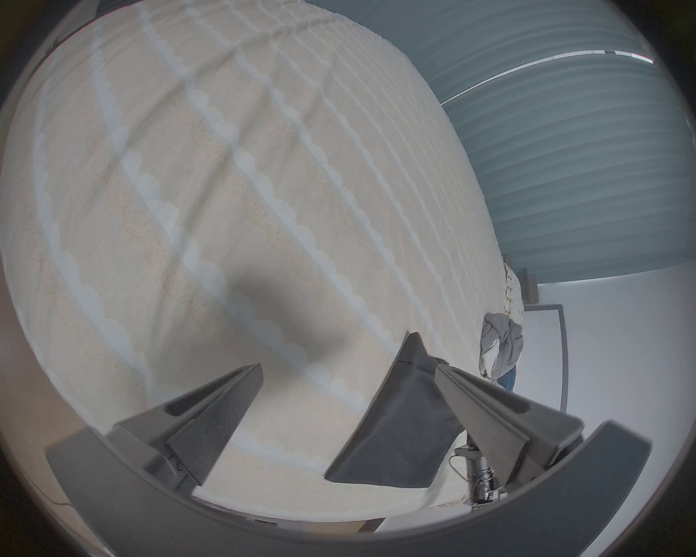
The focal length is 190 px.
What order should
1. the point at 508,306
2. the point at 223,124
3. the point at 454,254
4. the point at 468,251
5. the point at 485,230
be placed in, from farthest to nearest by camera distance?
the point at 508,306 > the point at 485,230 > the point at 468,251 > the point at 454,254 > the point at 223,124

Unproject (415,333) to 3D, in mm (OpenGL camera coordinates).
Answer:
(88, -69, -230)

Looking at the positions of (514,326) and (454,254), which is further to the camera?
(514,326)

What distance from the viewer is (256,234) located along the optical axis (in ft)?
0.429

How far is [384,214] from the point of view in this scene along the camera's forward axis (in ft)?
0.758

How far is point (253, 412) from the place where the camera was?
112 millimetres

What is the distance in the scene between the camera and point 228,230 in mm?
117

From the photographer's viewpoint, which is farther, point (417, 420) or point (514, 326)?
point (514, 326)

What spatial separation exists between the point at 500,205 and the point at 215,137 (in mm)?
1721

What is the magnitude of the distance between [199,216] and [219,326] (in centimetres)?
7.5

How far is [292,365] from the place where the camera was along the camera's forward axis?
0.454ft

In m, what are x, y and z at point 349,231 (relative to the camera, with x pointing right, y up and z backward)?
(0.002, 0.049, -0.191)

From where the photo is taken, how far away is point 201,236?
0.343 ft

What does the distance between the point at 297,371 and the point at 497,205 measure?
1.711 meters

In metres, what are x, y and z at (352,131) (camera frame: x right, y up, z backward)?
(0.007, 0.196, -0.210)

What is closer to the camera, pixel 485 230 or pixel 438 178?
pixel 438 178

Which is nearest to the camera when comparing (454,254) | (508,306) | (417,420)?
(417,420)

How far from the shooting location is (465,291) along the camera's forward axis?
1.392ft

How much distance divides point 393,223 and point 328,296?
0.458ft

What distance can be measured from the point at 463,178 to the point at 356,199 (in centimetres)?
67.2

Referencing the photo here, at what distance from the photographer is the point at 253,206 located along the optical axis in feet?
0.426

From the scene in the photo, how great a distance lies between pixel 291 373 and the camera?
0.137m

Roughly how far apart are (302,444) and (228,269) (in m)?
0.158
